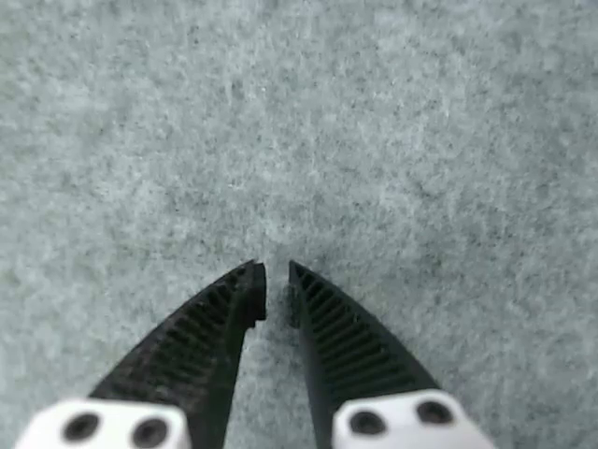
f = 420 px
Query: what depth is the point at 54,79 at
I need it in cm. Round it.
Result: 14 cm.
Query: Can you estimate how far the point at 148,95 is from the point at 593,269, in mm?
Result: 153 mm.
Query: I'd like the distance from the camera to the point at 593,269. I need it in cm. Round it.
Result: 14 cm.
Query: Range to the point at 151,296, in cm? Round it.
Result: 13 cm.
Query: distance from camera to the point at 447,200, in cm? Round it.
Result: 14 cm.
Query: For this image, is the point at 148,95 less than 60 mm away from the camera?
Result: No.
